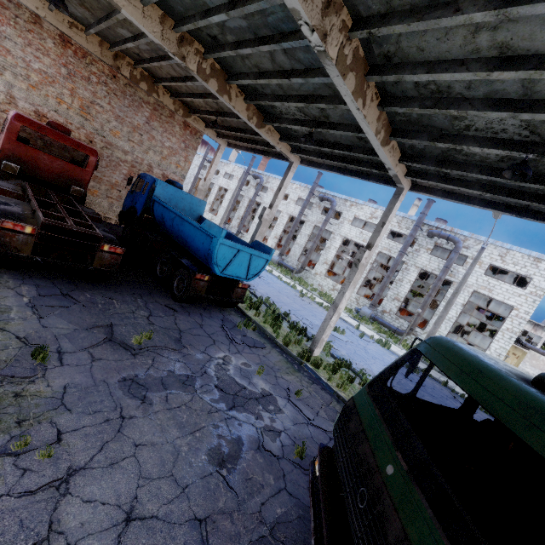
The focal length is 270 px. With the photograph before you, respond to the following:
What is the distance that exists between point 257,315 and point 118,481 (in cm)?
908

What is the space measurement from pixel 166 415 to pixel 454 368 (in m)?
4.78

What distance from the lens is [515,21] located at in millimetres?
4246

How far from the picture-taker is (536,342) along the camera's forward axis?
51531 millimetres

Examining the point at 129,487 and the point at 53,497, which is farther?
the point at 129,487

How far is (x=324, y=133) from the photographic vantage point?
1070 centimetres

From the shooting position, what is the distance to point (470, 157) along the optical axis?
7.68 m

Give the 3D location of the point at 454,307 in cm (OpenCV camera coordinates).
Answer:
(1598, 311, 2395)

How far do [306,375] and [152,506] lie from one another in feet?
21.2

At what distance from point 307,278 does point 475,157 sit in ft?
87.0

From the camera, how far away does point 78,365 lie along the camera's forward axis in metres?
5.25

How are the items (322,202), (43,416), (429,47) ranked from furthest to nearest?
(322,202)
(429,47)
(43,416)

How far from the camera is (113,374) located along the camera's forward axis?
215 inches

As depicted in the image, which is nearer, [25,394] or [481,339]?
[25,394]

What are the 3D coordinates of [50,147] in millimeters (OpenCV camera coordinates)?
(-11022, -6198, 13539)

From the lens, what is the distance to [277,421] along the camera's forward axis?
639 cm

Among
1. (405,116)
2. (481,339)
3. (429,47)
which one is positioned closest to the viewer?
(429,47)

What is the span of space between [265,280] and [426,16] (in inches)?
741

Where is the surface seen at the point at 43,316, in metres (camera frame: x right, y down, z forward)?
(-5.09, 0.97, 6.04)

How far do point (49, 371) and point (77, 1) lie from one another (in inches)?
521

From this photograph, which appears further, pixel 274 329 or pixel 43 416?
pixel 274 329

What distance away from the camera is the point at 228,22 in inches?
293

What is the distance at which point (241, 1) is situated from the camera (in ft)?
20.5
